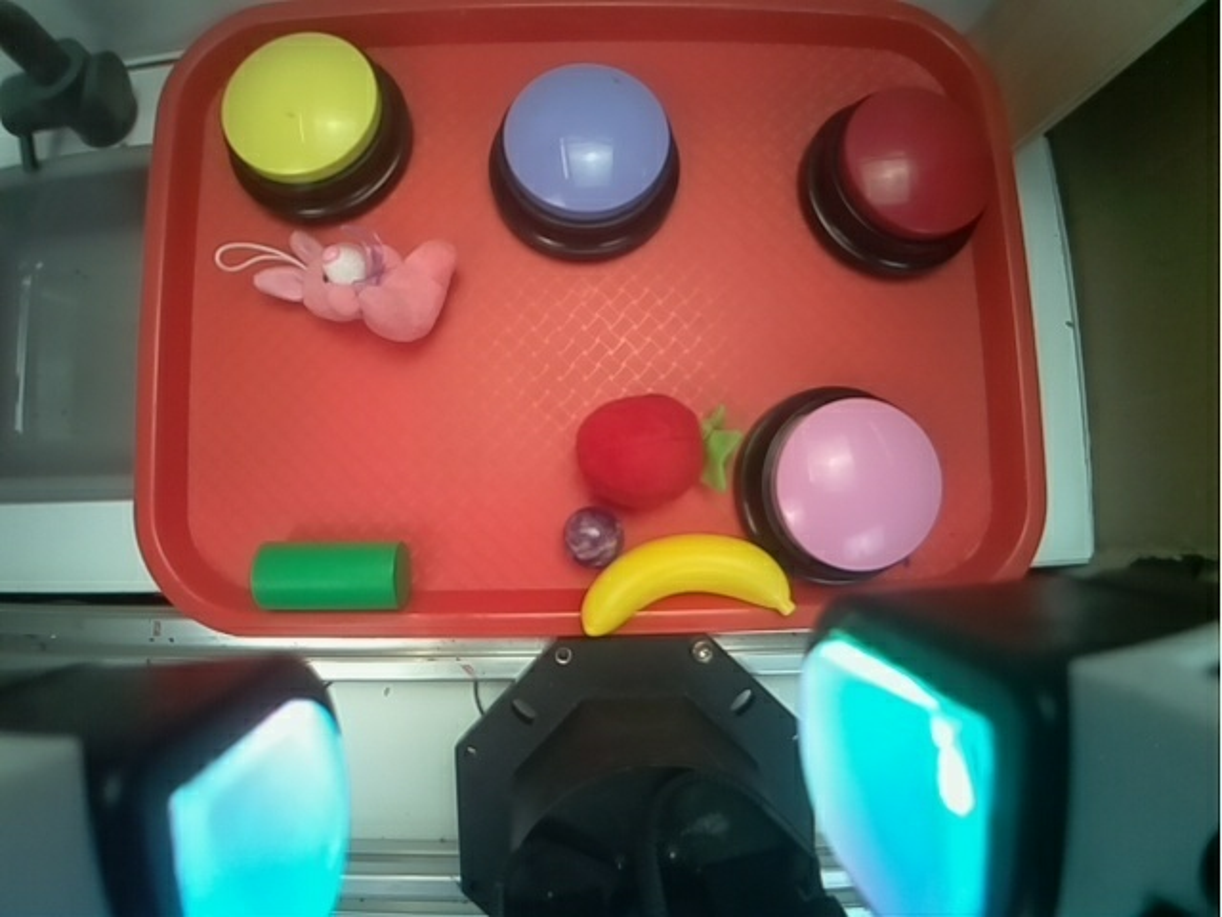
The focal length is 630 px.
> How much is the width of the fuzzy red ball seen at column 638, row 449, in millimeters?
51
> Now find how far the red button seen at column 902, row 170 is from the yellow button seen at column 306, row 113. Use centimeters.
25.8
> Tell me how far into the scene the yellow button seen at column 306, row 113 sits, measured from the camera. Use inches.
10.4
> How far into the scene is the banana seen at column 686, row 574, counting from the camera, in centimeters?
26.4
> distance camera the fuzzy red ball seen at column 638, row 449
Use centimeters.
25.2
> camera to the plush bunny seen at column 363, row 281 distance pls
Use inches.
10.4
